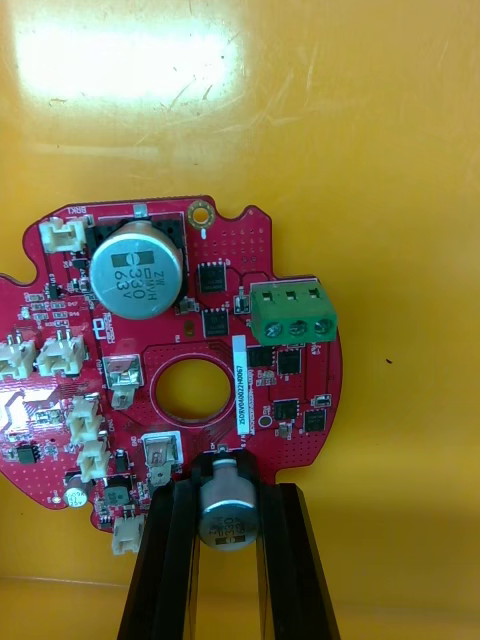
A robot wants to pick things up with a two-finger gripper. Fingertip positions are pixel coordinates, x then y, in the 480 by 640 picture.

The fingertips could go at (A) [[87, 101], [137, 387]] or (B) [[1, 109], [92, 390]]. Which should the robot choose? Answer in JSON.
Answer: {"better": "A", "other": "slips"}

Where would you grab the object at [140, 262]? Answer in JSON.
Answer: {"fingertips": [[77, 351], [187, 137]]}

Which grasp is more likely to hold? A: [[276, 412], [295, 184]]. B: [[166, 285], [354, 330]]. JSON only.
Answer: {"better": "A", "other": "blocked"}

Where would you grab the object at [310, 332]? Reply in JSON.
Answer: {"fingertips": [[287, 241], [287, 372]]}

